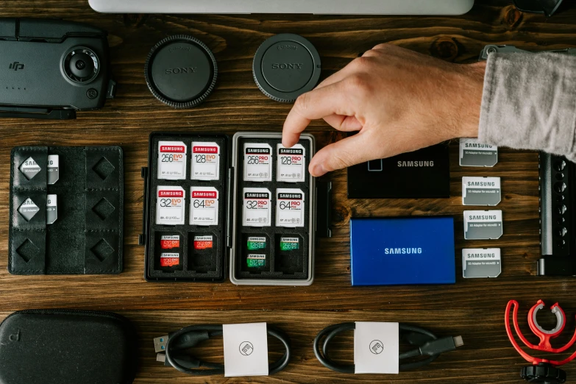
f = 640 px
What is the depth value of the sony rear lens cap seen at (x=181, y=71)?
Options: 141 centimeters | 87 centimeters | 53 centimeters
53 centimeters

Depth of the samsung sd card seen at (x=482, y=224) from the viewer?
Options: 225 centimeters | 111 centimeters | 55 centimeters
55 centimeters

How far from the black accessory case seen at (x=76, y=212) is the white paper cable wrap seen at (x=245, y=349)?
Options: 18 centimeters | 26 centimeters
18 centimeters

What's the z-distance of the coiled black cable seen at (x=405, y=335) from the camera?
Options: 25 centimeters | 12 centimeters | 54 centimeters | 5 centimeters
54 centimeters

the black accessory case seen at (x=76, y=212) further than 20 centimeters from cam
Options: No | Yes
Yes

